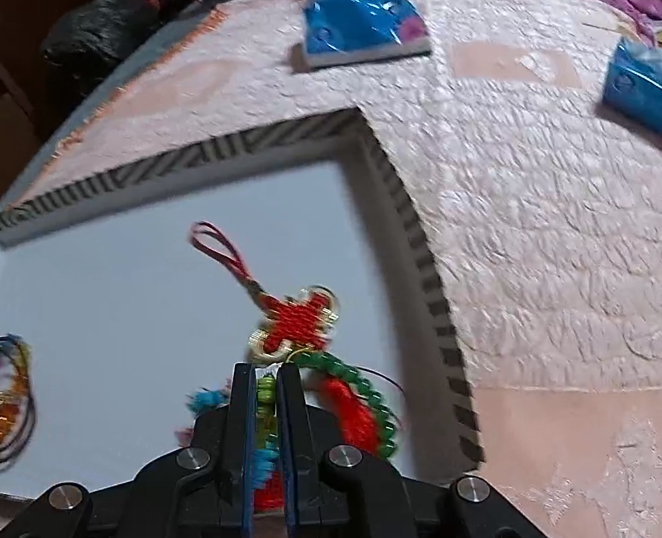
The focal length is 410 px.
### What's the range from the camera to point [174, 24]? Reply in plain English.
26.2 in or so.

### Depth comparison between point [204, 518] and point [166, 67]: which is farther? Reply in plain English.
The farther one is point [166, 67].

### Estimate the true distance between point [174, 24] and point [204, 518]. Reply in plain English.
Looks like 33.3 in.

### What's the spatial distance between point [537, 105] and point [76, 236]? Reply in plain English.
About 15.7 in apart.

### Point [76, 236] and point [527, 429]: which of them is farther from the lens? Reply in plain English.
Point [76, 236].

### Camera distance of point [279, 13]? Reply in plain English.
It's about 21.2 in away.

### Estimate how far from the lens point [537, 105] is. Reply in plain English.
The depth is 12.1 in.

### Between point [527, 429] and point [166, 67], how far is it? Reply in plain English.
It comes to 22.0 in.

